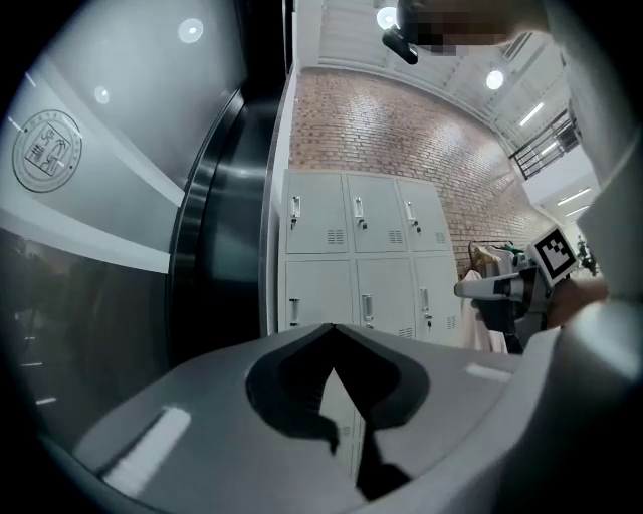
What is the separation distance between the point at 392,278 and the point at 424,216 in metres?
0.404

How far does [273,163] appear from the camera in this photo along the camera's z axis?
22.71 inches

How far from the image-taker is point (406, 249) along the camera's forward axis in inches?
26.21

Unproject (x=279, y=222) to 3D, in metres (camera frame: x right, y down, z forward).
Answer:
(-0.202, -0.156, 0.685)

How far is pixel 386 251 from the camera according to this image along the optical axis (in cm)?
65.5

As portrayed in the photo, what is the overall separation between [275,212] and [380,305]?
0.616 m

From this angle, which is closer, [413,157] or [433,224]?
[433,224]

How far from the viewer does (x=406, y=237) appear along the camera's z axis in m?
0.679

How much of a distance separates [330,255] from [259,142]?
0.564 m

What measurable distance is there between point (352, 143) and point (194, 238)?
1561 mm

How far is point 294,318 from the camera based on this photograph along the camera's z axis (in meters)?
0.563

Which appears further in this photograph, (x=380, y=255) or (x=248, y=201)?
(x=380, y=255)

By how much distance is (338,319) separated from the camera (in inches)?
22.70

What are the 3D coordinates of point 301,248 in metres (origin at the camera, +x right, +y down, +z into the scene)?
(-0.088, -0.030, 0.626)

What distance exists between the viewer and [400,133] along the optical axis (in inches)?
55.72

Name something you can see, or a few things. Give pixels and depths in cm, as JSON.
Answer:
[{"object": "brick wall", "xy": [403, 132], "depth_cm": 142.7}]

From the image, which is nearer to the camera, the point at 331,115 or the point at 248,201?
the point at 248,201

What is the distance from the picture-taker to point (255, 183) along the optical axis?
1.551 feet
